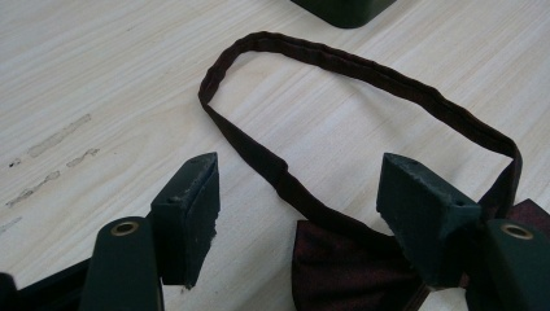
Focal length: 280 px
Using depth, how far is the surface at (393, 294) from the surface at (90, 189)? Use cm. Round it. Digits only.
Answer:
16
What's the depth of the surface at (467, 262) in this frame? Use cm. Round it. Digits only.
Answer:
7
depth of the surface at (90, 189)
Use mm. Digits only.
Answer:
151
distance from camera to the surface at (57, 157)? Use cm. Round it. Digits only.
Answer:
16
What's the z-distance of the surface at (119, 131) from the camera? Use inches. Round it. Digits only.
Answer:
7
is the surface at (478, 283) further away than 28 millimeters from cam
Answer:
yes
